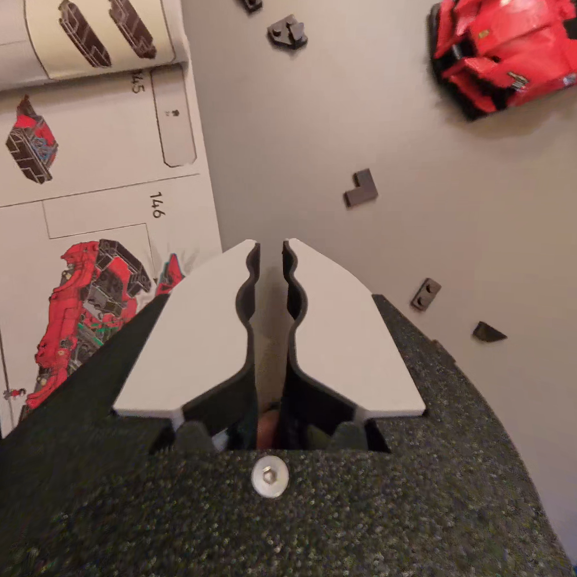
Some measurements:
| range to the spot at pixel <531, 313> | 7 inches |
| range to the spot at pixel <5, 324> | 6 inches |
| range to the spot at pixel <348, 29> | 6 inches |
| range to the spot at pixel <465, 7> | 5 inches |
